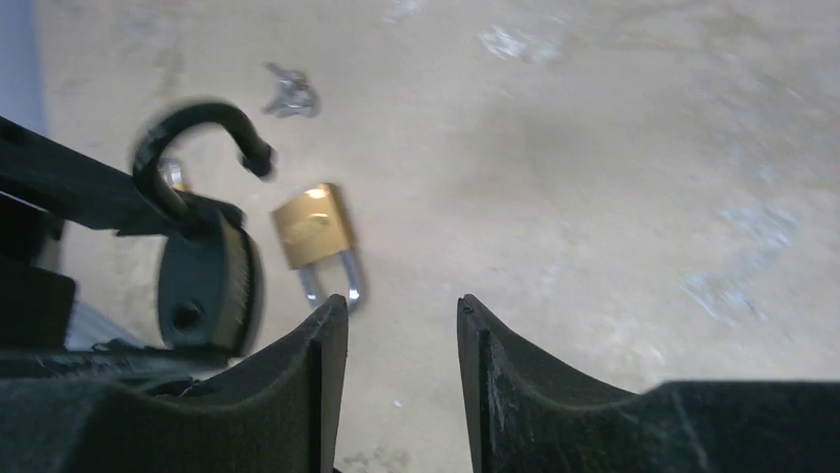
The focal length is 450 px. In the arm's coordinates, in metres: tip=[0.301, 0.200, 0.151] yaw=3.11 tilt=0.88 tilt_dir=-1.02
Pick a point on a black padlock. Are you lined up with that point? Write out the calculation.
Black padlock: at (209, 296)
Where the gripper would land if lowered vertically: (539, 243)
Gap right in the picture ≈ -0.067 m
Gap up in the picture ≈ -0.002 m
Picture right, in the arm's axes = (cos(yaw), sin(yaw)) = (cos(3.11), sin(3.11)) = (-1.000, 0.032)
Picture up, in the arm's axes = (-sin(yaw), cos(yaw)) = (-0.032, -1.000)
Move = gap right × picture right + gap up × picture up = -0.067 × (-1.000, 0.032) + (-0.002) × (-0.032, -1.000) = (0.067, 0.000) m
Target = tip + move = (0.301, 0.200) + (0.067, 0.000) = (0.368, 0.200) m
Length of the move = √(0.067² + 0.000²) = 0.067 m
Lined up (within 0.02 m)? 0.067 ≥ 0.02, so no
